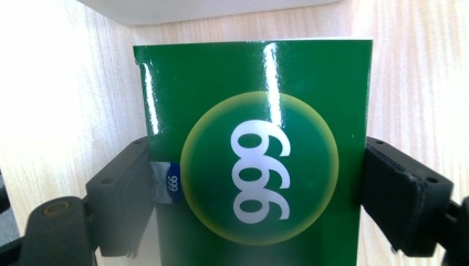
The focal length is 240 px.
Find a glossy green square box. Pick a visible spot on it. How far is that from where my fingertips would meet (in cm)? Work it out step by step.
Where the fingertips would meet: pixel (253, 146), depth ≈ 11.2 cm
Glossy green square box: pixel (256, 103), depth ≈ 7.6 cm
Ahead = object depth - fingertip depth = 7.6 - 11.2 = -3.6 cm
Right of the fingertips ≈ -0.2 cm
Down from the fingertips ≈ -1.6 cm
Straight-line distance = sqrt(ahead^2 + right^2 + down^2) = sqrt((-3.6)^2 + (-0.2)^2 + (-1.6)^2) = 3.9 cm
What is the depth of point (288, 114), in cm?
7.6
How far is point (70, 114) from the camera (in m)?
0.161
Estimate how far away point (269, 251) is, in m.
0.085
